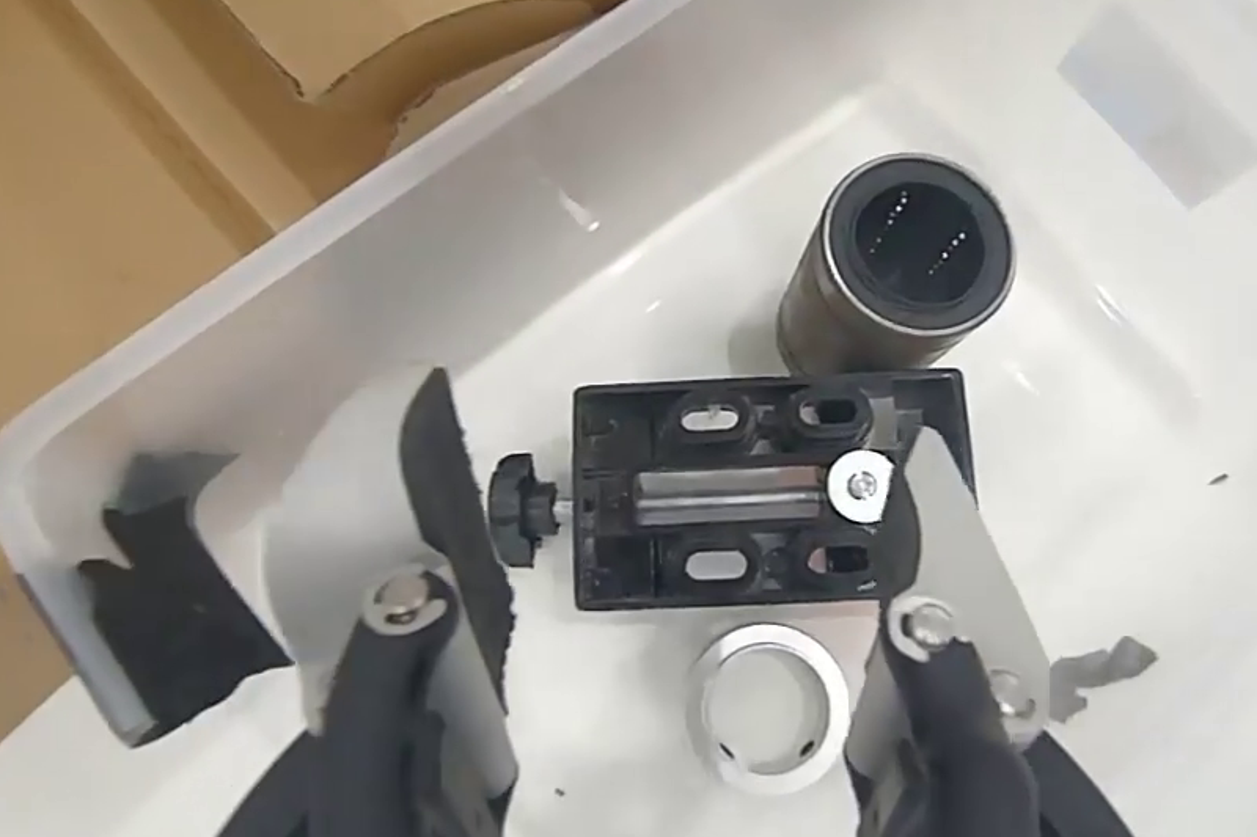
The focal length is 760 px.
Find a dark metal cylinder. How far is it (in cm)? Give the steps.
Pixel: (908, 259)
Edge pixels: (858, 372), (954, 167)
Size in pixels = sqrt((954 - 858)**2 + (372 - 167)**2) = 226 px
True size ~ 5.8 cm
Depth = focal length * true size / size in pixels = 760 * 5.8 / 226 = 19.5 cm
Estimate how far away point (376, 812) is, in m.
0.071
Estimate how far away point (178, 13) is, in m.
0.198
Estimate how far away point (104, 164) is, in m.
0.253
